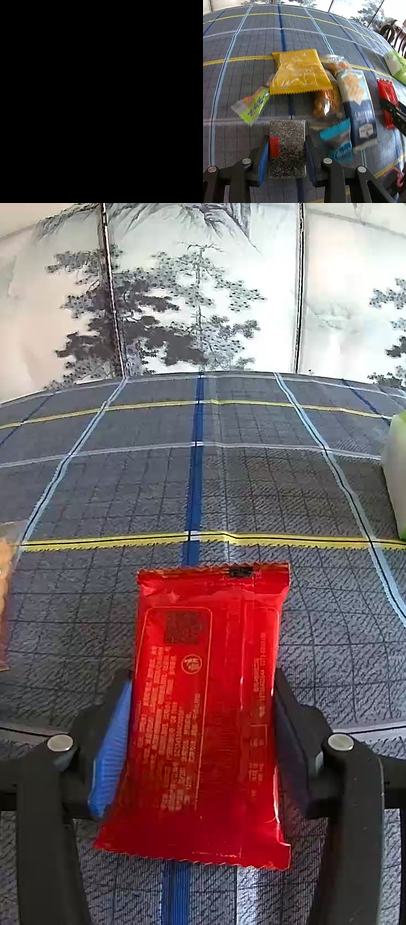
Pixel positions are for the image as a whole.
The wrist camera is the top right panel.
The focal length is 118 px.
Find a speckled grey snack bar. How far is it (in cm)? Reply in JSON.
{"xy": [287, 147], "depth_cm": 10.5}
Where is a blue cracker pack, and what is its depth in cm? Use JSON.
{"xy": [357, 107], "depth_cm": 13.4}
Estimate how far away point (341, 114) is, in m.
0.142
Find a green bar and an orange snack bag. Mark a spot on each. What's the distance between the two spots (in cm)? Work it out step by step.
Green bar: pixel (253, 106), depth: about 12.7 cm
Orange snack bag: pixel (328, 101), depth: about 13.8 cm
Gap across the image: about 8.8 cm
Depth gap = 13.8 - 12.7 = 1.1 cm
Straight-line distance = sqrt(gap across the image^2 + depth gap^2) = sqrt(8.8^2 + 1.1^2) = 8.9 cm
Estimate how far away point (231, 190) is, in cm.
4.6
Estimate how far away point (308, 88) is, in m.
0.132
